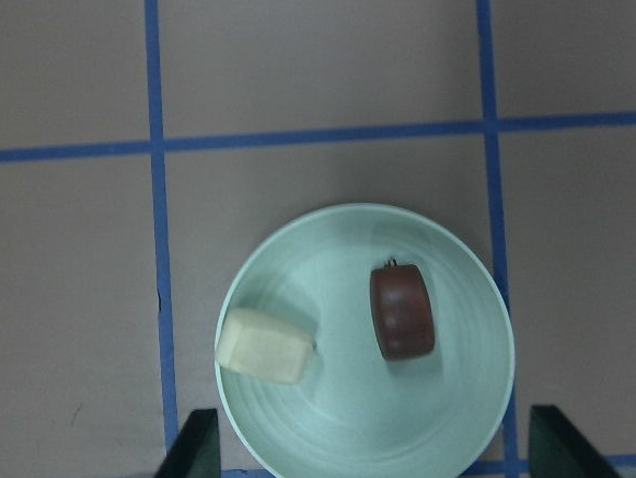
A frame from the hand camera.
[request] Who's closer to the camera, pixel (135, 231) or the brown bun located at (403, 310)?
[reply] brown bun located at (403, 310)
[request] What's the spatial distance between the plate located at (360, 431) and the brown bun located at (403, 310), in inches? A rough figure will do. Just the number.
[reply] 4
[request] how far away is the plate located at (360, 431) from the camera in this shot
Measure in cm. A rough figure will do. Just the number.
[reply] 36
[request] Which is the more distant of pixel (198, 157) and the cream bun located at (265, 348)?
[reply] pixel (198, 157)
